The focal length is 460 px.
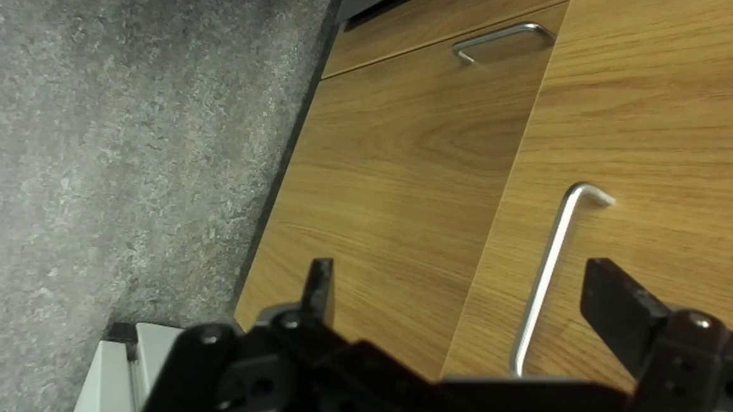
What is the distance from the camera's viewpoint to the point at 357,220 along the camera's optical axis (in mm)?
539

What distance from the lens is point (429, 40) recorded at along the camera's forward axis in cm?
54.9

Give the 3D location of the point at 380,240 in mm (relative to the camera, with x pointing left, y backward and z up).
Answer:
(-15, -483, -36)

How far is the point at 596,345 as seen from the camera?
22.3 centimetres

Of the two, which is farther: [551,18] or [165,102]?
[165,102]

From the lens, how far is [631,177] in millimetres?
238

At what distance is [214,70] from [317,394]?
88.4cm

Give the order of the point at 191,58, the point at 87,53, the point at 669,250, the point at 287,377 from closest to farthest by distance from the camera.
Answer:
the point at 287,377 < the point at 669,250 < the point at 87,53 < the point at 191,58

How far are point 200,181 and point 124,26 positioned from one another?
0.971 feet

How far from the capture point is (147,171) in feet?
2.789

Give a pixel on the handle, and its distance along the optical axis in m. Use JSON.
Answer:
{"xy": [547, 270], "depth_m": 0.231}

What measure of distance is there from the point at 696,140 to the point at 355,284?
342 millimetres

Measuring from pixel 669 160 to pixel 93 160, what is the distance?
2.815 feet

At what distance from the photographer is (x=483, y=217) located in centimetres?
36.7

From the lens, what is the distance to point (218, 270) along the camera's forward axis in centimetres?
92.8

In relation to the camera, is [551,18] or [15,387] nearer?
[551,18]

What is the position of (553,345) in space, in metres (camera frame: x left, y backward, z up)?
(-0.098, -0.240, -0.073)

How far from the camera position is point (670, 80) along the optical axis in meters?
0.239
